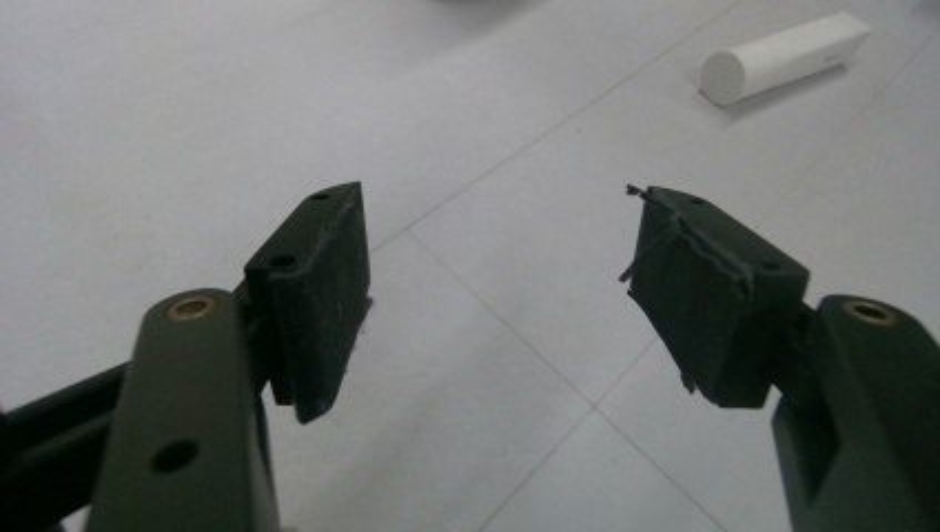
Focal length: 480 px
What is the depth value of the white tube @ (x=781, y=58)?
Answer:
About 0.221 m.
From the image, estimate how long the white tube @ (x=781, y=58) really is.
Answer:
About 0.092 m.
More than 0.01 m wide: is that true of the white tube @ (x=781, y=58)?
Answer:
Yes.
